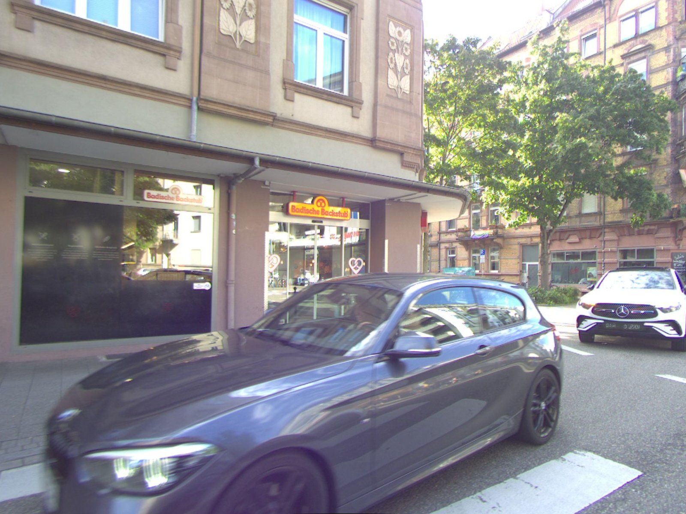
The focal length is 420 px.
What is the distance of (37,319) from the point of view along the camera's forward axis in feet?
20.2

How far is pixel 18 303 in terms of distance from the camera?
6.06 m

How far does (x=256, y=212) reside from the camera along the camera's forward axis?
26.4ft

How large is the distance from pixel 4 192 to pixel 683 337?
13.3m

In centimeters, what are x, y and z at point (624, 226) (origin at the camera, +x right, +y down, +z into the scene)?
(1735, -181, 2590)

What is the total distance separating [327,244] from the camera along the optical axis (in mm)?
15742

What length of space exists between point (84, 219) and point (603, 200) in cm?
2925

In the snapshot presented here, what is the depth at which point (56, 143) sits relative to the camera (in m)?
6.04

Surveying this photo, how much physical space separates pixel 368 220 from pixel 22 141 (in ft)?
21.8

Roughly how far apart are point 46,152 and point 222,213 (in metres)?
2.69

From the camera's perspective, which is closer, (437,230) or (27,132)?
(27,132)

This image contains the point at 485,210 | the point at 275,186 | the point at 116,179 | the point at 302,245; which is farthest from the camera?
the point at 485,210

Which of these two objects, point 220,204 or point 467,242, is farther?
point 467,242

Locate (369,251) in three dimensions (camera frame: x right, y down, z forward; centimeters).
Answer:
(65, -13, 1009)

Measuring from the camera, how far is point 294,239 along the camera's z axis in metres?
19.0

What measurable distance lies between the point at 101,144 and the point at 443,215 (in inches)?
378

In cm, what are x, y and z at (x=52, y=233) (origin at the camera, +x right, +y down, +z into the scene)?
(-431, -33, 631)

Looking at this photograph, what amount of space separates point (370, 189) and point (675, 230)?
2344cm

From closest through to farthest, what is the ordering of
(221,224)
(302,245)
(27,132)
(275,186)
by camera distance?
1. (27,132)
2. (221,224)
3. (275,186)
4. (302,245)

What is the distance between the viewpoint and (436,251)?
39536 mm

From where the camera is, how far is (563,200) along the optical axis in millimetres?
24342

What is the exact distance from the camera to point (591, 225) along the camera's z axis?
27.6 m

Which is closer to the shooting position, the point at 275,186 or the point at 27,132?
the point at 27,132
